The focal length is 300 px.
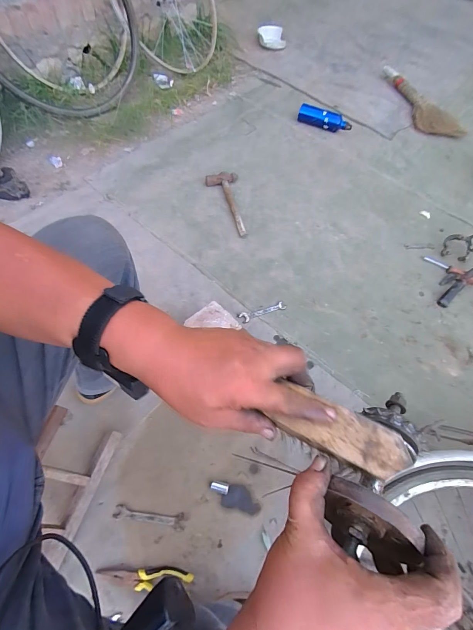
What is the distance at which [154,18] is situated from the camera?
1521 millimetres

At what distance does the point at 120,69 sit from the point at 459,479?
6.676 ft

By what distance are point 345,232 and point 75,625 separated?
1.144 metres

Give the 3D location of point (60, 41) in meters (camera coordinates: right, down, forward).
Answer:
(-0.787, -1.225, 1.363)

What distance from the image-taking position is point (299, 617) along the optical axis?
19.0cm

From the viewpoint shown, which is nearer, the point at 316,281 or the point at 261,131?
the point at 316,281

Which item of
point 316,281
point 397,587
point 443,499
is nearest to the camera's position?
point 397,587

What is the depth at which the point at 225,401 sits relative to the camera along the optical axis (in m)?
0.240

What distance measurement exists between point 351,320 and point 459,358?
326 millimetres

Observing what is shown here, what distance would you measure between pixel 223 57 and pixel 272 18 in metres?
0.352

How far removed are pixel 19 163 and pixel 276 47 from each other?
1.424 m

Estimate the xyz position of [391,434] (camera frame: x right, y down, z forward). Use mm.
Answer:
(127, 98, 249)

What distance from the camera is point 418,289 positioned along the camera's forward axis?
1004 mm

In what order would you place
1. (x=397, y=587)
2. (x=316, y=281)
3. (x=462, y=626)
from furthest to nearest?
(x=316, y=281), (x=462, y=626), (x=397, y=587)

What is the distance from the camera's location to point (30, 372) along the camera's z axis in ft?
1.261

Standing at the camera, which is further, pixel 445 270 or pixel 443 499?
pixel 445 270

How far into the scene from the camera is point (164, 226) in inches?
42.29

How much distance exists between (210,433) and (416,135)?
1525 millimetres

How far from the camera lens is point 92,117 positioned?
1.317 metres

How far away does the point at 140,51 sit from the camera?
4.728 feet

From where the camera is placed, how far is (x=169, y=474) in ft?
2.342

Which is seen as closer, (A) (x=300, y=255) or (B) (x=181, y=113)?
(A) (x=300, y=255)

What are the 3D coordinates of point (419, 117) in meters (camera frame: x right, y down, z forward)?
(0.843, -0.914, 1.405)
